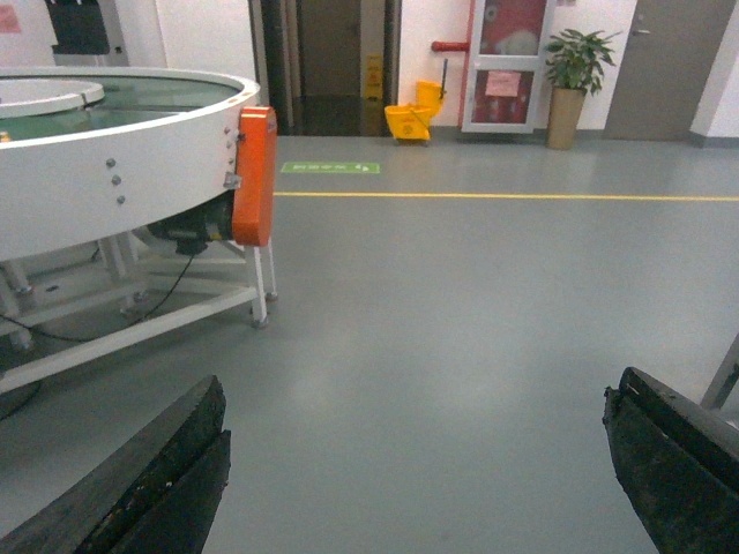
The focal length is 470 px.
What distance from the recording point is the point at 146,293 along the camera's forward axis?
6.009 feet

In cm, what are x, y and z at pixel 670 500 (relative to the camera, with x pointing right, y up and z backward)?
(5.1, -3.7, -8.1)

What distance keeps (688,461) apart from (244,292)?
1720 millimetres

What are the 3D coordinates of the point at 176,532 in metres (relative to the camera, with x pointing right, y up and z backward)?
(-0.035, -0.043, -0.081)

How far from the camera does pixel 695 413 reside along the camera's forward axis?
0.305 feet

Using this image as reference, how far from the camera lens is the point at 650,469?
8.5 cm

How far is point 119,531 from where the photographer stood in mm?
69

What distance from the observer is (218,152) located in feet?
4.349

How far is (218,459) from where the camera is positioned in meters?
0.096

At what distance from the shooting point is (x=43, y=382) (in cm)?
151.0

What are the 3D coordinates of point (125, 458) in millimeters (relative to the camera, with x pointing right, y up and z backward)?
(-40, -27, -74)

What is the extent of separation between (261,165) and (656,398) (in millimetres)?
1428

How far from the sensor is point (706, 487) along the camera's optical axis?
0.071 meters

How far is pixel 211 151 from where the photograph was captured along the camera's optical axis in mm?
1297

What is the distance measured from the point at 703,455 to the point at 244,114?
1.509 metres
